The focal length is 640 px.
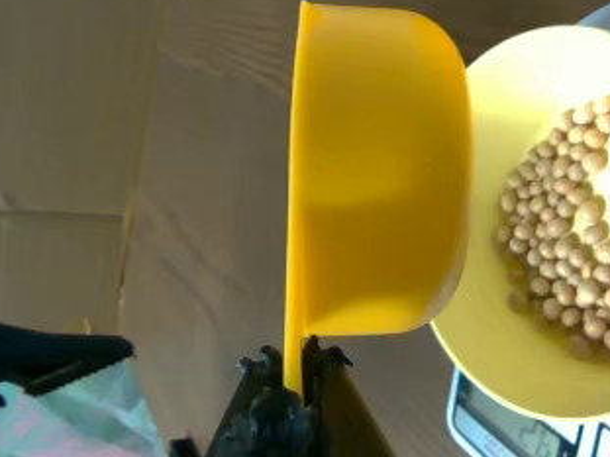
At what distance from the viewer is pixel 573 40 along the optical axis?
187 mm

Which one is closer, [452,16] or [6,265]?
[452,16]

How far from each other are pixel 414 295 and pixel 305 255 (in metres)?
0.019

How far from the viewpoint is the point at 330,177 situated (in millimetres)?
95

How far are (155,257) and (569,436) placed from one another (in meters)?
0.655

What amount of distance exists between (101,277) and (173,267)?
266 millimetres

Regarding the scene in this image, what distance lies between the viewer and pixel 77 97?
875 millimetres

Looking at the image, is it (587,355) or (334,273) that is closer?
(334,273)

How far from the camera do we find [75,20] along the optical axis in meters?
0.840

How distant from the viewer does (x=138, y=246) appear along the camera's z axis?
0.926 meters

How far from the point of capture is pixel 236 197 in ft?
2.014

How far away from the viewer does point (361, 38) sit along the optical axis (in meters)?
0.102

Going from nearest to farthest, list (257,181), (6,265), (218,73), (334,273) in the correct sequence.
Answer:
(334,273)
(257,181)
(218,73)
(6,265)

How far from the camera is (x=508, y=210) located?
0.253 metres

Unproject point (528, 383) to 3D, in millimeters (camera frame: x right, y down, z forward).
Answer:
(72, 50, 213)

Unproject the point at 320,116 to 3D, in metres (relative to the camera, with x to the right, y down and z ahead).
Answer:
(0.002, -0.017, 0.095)

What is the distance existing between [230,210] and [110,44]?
398mm

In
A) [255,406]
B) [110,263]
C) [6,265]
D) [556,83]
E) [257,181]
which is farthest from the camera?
[110,263]

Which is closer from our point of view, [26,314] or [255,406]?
[255,406]

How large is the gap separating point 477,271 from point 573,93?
0.074 meters

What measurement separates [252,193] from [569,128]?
37.7 cm

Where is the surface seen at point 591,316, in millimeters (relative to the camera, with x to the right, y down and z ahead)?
(98, 30, 224)

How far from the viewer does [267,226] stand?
550mm
